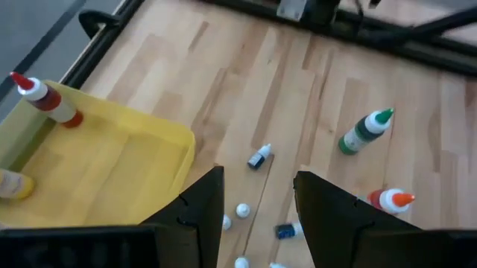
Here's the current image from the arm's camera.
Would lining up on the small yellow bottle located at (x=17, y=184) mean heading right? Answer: no
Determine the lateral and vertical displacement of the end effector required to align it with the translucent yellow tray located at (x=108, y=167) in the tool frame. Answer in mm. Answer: 216 millimetres left / 116 millimetres down
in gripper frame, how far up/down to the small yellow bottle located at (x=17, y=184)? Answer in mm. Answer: 117 millimetres down
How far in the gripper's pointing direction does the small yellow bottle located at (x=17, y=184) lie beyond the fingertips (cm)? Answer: around 18.5 centimetres
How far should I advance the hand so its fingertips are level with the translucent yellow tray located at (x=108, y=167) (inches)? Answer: around 9.3 inches
